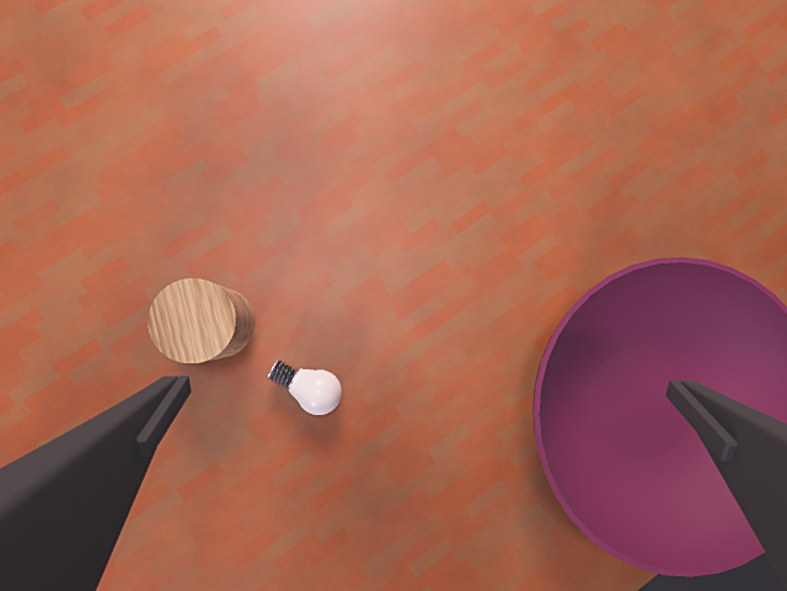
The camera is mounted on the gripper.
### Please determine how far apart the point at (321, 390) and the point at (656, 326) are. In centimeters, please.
21.0

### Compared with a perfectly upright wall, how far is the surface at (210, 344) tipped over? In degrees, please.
90

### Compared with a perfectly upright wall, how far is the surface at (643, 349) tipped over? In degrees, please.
88

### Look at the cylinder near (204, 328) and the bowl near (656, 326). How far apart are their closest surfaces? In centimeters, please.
15.6

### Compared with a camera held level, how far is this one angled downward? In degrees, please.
83

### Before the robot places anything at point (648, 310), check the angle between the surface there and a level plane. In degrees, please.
35

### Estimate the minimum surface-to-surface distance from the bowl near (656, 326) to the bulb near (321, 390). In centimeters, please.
10.6

